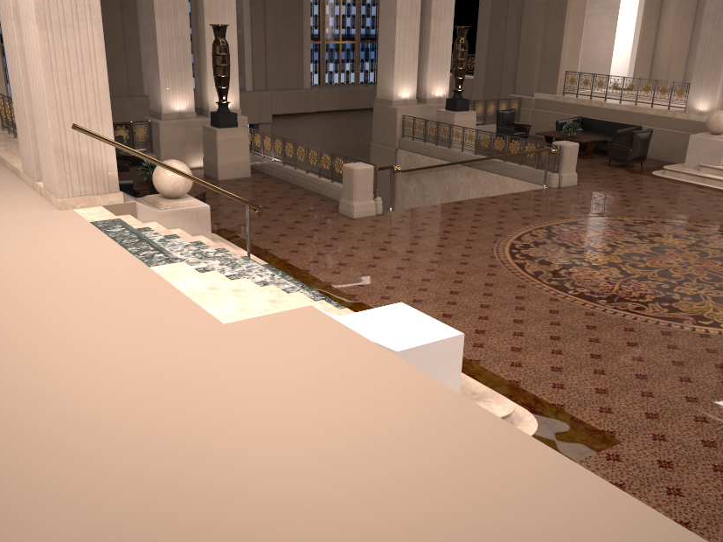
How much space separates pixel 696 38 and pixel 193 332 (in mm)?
22321

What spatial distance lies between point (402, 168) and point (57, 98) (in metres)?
11.3

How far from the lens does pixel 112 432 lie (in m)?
4.20

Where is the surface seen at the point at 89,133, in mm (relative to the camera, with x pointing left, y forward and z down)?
(2830, 8148, -1423)

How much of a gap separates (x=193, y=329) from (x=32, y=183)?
5.22 metres

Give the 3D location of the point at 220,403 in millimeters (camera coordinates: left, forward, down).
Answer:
(844, 4554, 793)

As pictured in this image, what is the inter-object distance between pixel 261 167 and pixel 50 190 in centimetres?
718

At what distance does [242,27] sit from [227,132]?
32.0 ft

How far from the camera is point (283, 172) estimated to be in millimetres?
15237

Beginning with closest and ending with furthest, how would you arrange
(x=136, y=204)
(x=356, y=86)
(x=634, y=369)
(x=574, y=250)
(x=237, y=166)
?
1. (x=634, y=369)
2. (x=136, y=204)
3. (x=574, y=250)
4. (x=237, y=166)
5. (x=356, y=86)

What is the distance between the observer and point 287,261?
10366 mm

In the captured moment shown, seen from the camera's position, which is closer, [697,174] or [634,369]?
[634,369]

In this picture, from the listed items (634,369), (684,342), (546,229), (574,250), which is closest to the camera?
(634,369)

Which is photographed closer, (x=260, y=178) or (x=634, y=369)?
(x=634, y=369)

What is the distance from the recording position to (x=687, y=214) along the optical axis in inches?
527

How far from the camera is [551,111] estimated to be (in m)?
21.0

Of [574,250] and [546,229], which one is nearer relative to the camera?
[574,250]

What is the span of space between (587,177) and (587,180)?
271 millimetres

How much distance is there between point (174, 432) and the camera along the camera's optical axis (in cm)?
422

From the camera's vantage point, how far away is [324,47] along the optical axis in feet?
84.8

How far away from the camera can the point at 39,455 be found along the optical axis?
396 cm

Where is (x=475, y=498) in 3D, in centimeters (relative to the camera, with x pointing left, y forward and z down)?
(-56, 369, 111)

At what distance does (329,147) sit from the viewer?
26592mm
